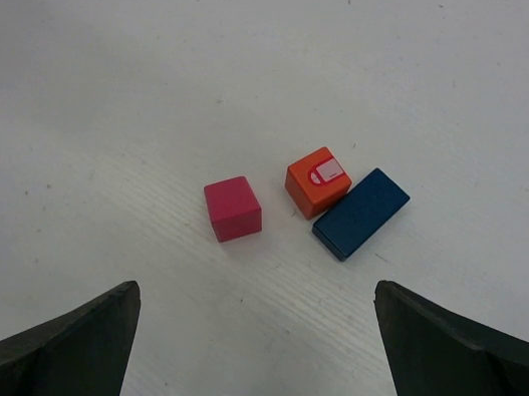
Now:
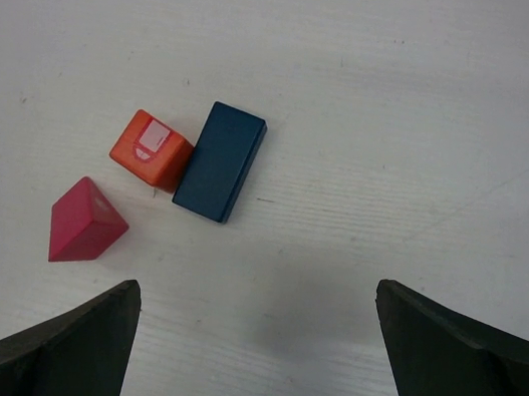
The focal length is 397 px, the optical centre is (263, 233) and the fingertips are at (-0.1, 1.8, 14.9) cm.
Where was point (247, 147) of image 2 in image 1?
[388, 212]
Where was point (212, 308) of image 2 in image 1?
[303, 325]
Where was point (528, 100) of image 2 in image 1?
out of view
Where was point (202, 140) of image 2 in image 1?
[354, 191]
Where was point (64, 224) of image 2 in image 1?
[225, 202]
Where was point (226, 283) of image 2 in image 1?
[324, 309]
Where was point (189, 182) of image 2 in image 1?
[332, 217]
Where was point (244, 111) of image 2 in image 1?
[396, 185]
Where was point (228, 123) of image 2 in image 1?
[380, 188]
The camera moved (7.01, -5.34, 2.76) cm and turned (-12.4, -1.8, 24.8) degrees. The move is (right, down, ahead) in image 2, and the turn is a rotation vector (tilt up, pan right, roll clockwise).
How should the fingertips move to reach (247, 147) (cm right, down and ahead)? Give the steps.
In image 1: (388, 212)
Lens distortion: small
With the camera's turn undone = (388, 212) rotated by (12.4, 1.8, -24.8) degrees = (367, 68)
Shift in x = 367 - 247 = 120 px
Pixels from centre = 367 - 263 = 104 px
Depth = (focal length × move right - pixels from centre × move ahead) / shift = (397 × 7.01 - 104 × 2.76) / 120 = (2782.97 - 287.04) / 120 = 2495.93 / 120 = 20.8 cm
Right of the camera = (x - centre x) × depth / focal length = (247 - 263) × 20.8 / 397 = -0.8 cm
Down from the camera = (y - centre y) × depth / focal length = (147 - 233) × 20.8 / 397 = -4.5 cm
From the fingertips = (right, down, depth) - fingertips = (-0.8, -4.5, 20.8) - (-0.1, 1.8, 14.9) = (-0.7, -6.3, 5.9) cm
Would the fingertips close on that exact spot? no
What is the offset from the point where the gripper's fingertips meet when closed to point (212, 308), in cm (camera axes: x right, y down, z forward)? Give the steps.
In image 1: (303, 325)
Lens distortion: small
With the camera's turn undone = (303, 325) rotated by (12.4, 1.8, -24.8) degrees = (331, 213)
Shift in x = 331 - 212 = 119 px
Pixels from centre = 331 - 263 = 68 px
Depth = (focal length × move right - pixels from centre × move ahead) / shift = (397 × 7.01 - 68 × 2.76) / 119 = (2782.97 - 187.68) / 119 = 2595.29 / 119 = 21.8 cm
Right of the camera = (x - centre x) × depth / focal length = (212 - 263) × 21.8 / 397 = -2.8 cm
Down from the camera = (y - centre y) × depth / focal length = (308 - 233) × 21.8 / 397 = 4.1 cm
From the fingertips = (right, down, depth) - fingertips = (-2.8, 4.1, 21.8) - (-0.1, 1.8, 14.9) = (-2.7, 2.3, 6.9) cm
Would the fingertips close on that exact spot? no
